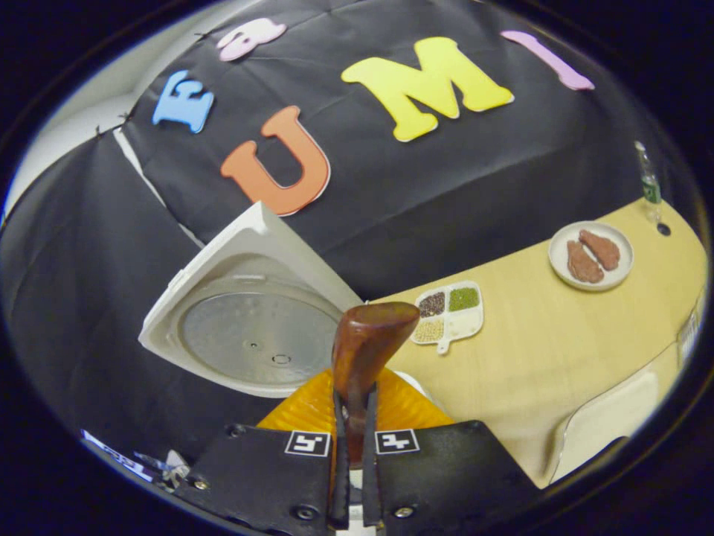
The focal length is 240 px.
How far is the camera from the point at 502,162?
0.461 metres

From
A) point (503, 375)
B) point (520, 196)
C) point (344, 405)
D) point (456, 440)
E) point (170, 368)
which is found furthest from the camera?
point (170, 368)

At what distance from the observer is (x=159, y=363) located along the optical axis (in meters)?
0.612

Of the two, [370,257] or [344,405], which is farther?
[370,257]

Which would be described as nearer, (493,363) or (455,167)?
(493,363)

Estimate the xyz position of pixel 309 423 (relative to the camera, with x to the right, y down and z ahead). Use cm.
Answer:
(-1.9, 7.1, 7.6)

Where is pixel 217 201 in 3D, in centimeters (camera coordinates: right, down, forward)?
(-40.3, -22.2, 58.7)

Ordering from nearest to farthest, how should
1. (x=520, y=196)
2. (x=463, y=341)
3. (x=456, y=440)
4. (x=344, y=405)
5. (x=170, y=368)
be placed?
(x=456, y=440), (x=344, y=405), (x=463, y=341), (x=520, y=196), (x=170, y=368)

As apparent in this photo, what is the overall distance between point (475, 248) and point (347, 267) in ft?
1.208

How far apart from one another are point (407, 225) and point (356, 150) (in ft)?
0.819

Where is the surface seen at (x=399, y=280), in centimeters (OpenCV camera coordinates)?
(12.5, 4.0, 69.1)

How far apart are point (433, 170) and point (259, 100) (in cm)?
48.8

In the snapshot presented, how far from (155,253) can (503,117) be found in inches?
46.57

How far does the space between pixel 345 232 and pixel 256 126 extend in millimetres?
413

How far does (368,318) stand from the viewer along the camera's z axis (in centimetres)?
8.5

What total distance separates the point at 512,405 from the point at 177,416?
1087mm

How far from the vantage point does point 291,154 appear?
0.525 metres

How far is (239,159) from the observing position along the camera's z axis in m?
0.527

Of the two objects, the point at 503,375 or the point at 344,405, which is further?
the point at 503,375

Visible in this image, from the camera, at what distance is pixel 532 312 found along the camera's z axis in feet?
1.159

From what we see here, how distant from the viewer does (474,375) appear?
1.088ft

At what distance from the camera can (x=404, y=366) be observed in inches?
17.17

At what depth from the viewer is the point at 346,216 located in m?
0.603
